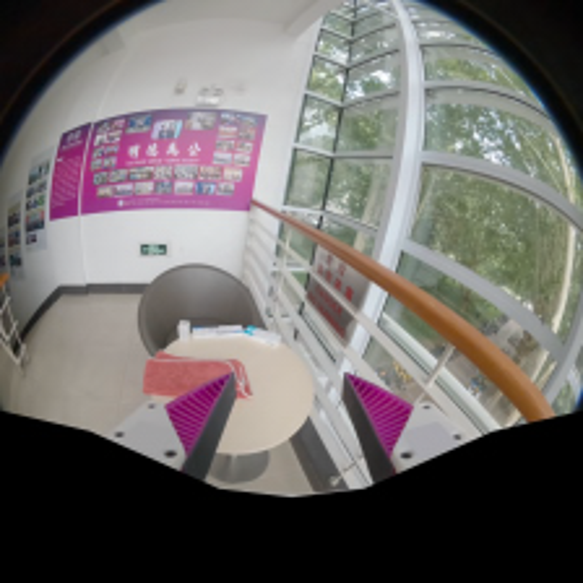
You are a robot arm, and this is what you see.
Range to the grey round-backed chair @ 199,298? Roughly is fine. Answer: around 1.5 m
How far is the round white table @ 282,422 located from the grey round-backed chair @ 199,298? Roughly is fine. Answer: around 1.1 m
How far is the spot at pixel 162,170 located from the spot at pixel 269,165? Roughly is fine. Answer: around 1.2 m
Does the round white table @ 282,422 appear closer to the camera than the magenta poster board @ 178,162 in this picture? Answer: yes
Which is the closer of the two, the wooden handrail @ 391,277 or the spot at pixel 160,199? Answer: the wooden handrail @ 391,277
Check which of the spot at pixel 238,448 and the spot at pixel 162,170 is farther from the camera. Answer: the spot at pixel 162,170
